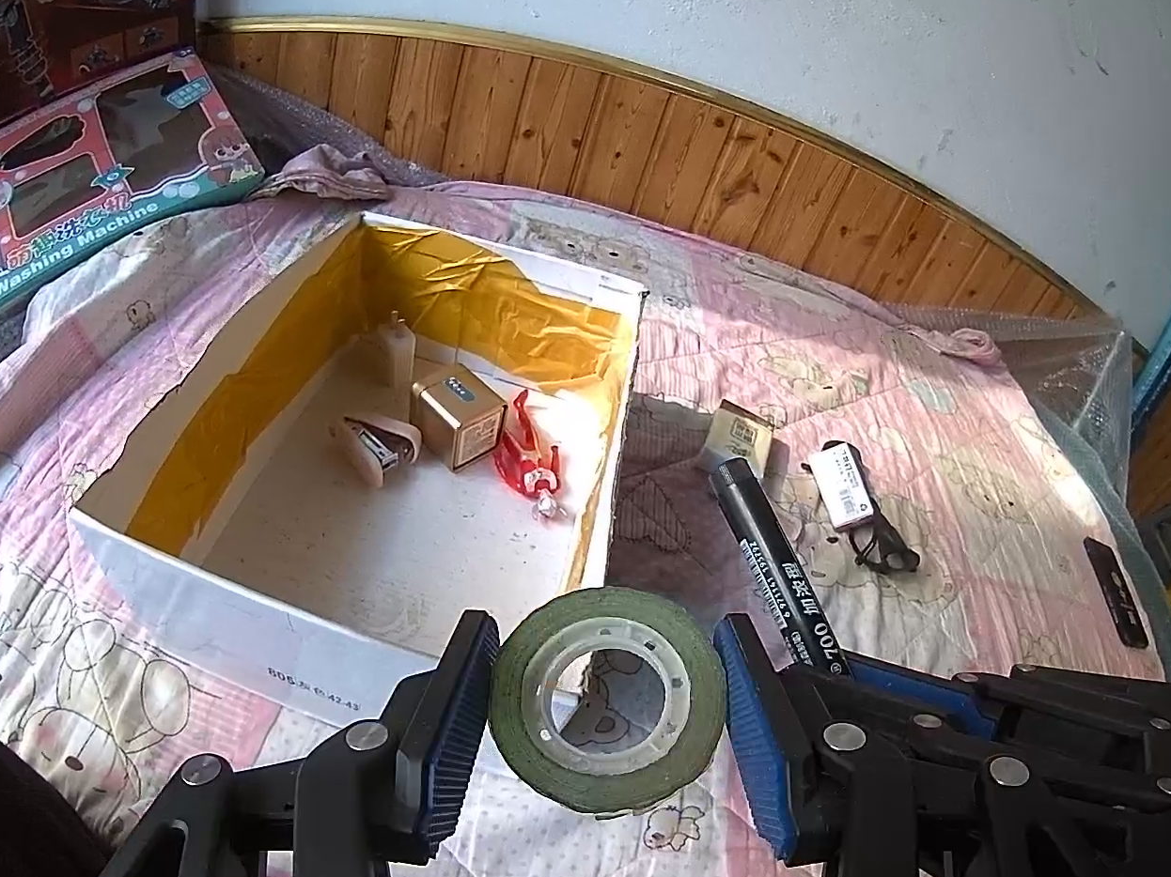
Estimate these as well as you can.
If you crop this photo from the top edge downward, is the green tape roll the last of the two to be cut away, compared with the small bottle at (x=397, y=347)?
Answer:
Yes.
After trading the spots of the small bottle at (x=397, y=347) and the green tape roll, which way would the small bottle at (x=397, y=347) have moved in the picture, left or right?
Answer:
Right.
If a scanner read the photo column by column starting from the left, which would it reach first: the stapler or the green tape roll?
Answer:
The stapler.
